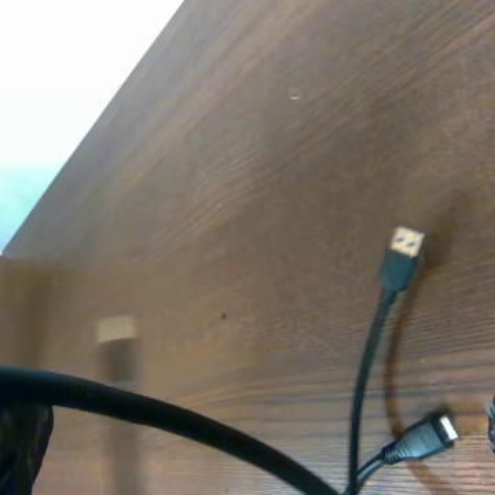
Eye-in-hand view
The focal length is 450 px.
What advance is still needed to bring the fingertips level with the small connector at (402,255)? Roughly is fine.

13 centimetres

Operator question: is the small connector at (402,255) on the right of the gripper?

Yes

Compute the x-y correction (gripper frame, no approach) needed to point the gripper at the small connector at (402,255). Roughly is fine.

Right 7 centimetres / down 3 centimetres

